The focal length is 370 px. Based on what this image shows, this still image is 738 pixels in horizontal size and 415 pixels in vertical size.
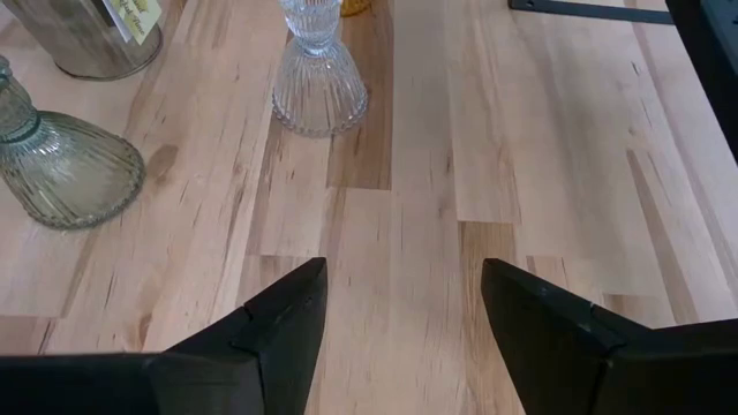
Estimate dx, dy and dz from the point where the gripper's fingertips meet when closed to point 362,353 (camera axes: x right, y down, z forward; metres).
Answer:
(-0.017, 0.063, 0.101)

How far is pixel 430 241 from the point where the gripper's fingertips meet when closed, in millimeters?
135

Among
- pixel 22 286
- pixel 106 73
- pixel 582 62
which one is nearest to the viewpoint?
pixel 22 286

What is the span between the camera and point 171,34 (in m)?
0.299

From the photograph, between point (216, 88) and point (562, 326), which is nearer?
point (562, 326)

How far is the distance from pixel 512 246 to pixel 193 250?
20.3cm

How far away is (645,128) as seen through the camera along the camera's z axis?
29.7 centimetres

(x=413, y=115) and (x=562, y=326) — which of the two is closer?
(x=562, y=326)

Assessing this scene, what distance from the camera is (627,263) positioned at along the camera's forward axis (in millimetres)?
246

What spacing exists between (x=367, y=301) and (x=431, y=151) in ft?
0.387

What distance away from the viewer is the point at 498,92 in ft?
0.986

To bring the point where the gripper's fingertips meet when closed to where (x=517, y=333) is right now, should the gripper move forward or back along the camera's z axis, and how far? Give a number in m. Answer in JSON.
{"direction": "back", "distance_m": 0.024}

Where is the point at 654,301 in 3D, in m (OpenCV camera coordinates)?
(0.180, 0.059, 0.236)

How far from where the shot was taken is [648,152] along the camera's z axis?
28.7 centimetres

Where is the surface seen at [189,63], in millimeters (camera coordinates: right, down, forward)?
(-144, -113, 288)

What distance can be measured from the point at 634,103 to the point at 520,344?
0.314m

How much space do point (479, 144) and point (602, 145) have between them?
0.099 metres

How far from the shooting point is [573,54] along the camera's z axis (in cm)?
32.6

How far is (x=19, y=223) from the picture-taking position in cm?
22.6

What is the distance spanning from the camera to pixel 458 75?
305 millimetres

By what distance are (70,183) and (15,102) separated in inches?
2.05

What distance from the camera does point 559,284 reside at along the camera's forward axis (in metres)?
0.236

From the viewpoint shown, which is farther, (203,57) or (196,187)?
(203,57)

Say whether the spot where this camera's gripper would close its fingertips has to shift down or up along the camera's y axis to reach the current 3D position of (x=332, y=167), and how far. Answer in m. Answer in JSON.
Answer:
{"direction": "up", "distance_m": 0.047}

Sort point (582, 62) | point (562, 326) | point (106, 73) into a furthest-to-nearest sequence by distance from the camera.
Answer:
point (582, 62)
point (106, 73)
point (562, 326)

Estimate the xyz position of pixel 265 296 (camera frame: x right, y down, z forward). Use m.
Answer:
(-0.023, 0.018, 0.078)

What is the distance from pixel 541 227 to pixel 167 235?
243 mm
